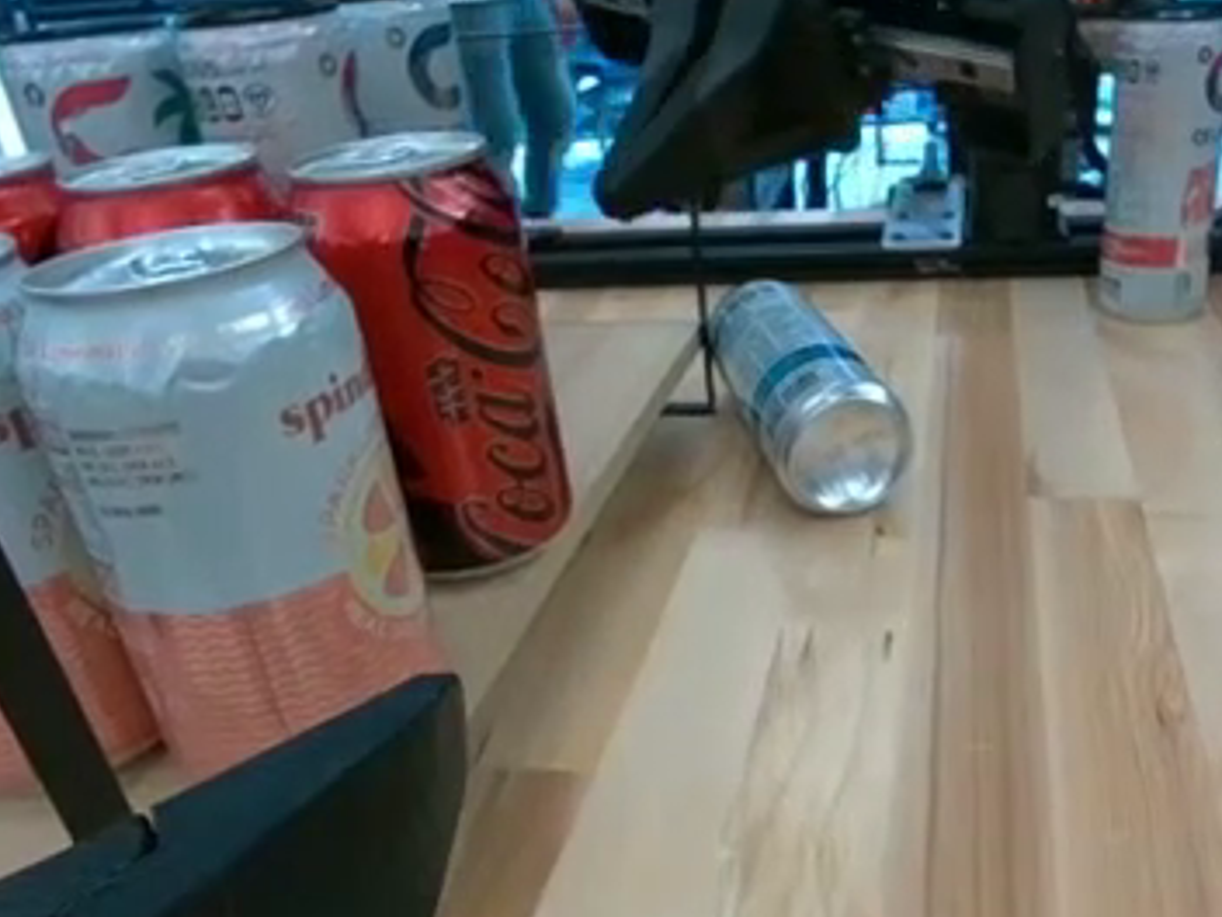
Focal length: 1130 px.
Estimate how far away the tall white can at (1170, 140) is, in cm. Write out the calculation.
Physical size ≈ 16.1 cm
Opposite edges: (1165, 321), (1175, 16)
Size in the image = √((1175 - 1165)² + (321 - 16)²) = 305 px
Distance from the camera = focal length × physical size / size in the image = 1130 × 16.1 / 305 = 59.6 cm
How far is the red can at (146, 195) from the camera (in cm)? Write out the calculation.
Physical size ≈ 5.3 cm
Opposite edges: (65, 208), (260, 178)
Size in the image = √((260 - 65)² + (208 - 178)²) = 197 px
Distance from the camera = focal length × physical size / size in the image = 1130 × 5.3 / 197 = 30.4 cm
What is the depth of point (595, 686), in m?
0.387
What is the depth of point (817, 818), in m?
0.325
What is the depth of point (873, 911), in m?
0.295
